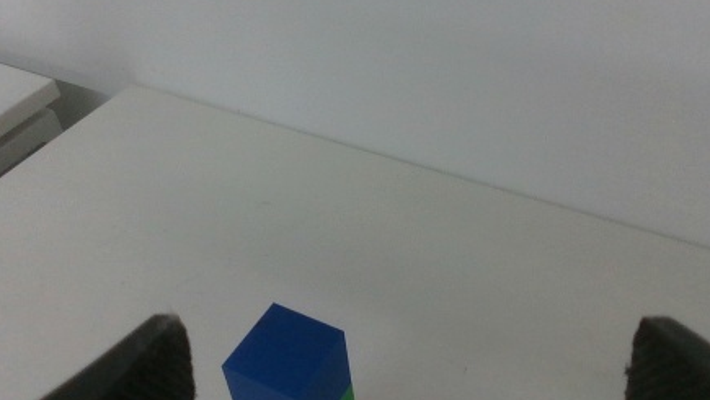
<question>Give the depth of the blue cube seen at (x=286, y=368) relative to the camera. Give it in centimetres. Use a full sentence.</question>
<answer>The distance between the lens and the blue cube seen at (x=286, y=368) is 39.4 cm.</answer>
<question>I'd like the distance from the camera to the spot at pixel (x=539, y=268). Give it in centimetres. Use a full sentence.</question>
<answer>The spot at pixel (x=539, y=268) appears at a camera distance of 65.2 cm.</answer>
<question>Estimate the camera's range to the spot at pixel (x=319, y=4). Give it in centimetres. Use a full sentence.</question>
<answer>Looking through the camera, the spot at pixel (x=319, y=4) is about 70.5 cm away.</answer>
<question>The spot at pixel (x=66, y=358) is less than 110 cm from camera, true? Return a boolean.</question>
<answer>true</answer>
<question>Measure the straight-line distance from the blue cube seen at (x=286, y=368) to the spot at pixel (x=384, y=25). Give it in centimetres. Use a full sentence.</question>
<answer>The real-world distance between the blue cube seen at (x=286, y=368) and the spot at pixel (x=384, y=25) is approximately 38.6 cm.</answer>
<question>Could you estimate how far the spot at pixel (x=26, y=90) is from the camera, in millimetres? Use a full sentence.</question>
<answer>The distance between the lens and the spot at pixel (x=26, y=90) is 937 mm.</answer>
